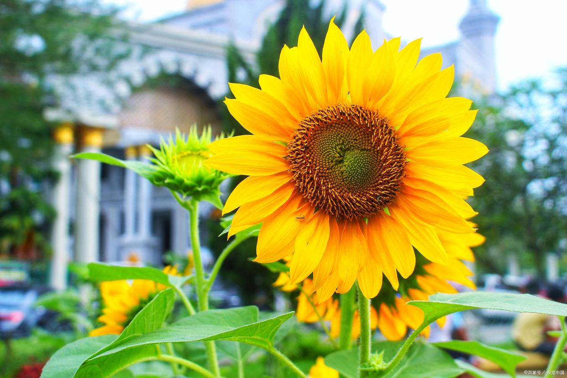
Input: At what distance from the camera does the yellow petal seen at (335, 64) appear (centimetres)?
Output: 50.2 cm
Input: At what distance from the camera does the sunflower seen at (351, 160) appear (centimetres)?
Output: 51.4 cm
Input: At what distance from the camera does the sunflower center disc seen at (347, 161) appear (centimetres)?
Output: 51.3 cm
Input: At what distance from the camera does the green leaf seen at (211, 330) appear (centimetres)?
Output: 45.6 cm
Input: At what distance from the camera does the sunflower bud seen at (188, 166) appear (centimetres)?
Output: 58.9 cm
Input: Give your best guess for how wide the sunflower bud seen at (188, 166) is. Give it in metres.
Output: 0.062 m
